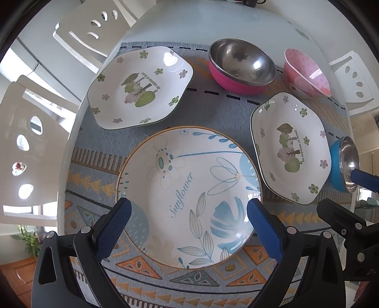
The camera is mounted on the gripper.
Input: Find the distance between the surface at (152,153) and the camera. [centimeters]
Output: About 20.1 centimeters.
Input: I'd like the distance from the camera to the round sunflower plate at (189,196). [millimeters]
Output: About 200 millimeters.
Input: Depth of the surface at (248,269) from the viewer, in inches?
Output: About 7.1 inches.
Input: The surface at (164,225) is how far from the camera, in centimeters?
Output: About 19.2 centimeters.
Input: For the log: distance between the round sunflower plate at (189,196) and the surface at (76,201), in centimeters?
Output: About 21.1 centimeters.
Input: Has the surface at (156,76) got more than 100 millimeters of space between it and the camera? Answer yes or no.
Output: Yes.
